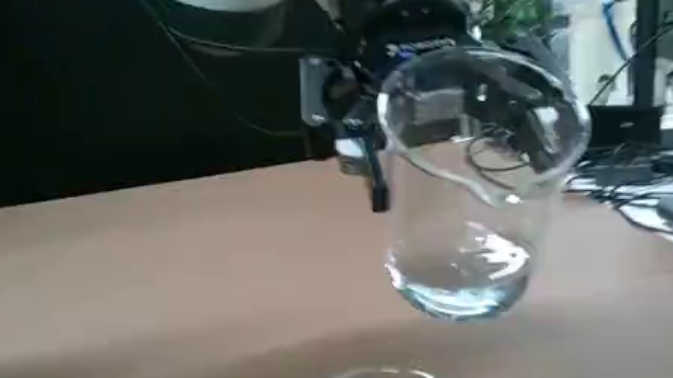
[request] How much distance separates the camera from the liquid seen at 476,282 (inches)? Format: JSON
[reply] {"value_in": 12.1}
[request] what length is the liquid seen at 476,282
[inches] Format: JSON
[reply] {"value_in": 3.0}
